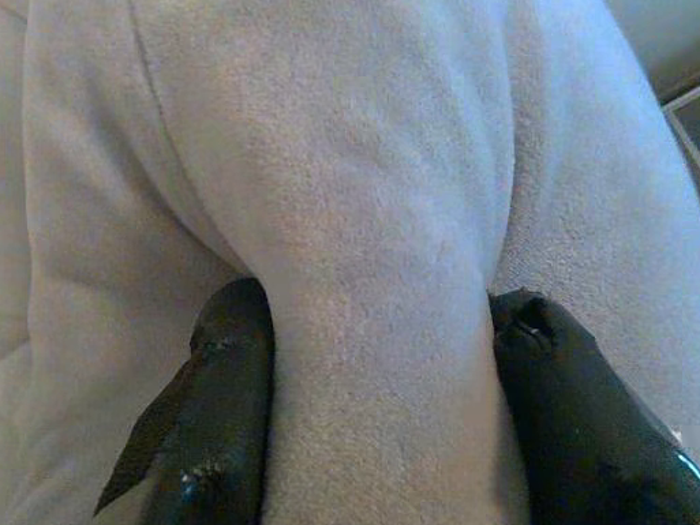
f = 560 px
Give the depth of the spot at pixel x=616, y=93 relative to the camera.
The distance from the camera to the spot at pixel x=616, y=93 comes out to 5.1 inches.
Let me know whether the spot at pixel x=415, y=3 is farther from the camera than 2 inches. Reply YES or NO.
YES.
Between the spot at pixel x=662, y=308 and the spot at pixel x=285, y=228, which is at greater depth?
Comparing the spot at pixel x=285, y=228 and the spot at pixel x=662, y=308, the more distant object is the spot at pixel x=662, y=308.
i need the depth for the spot at pixel x=374, y=122
From the lens, the spot at pixel x=374, y=122 is about 3.2 inches away.
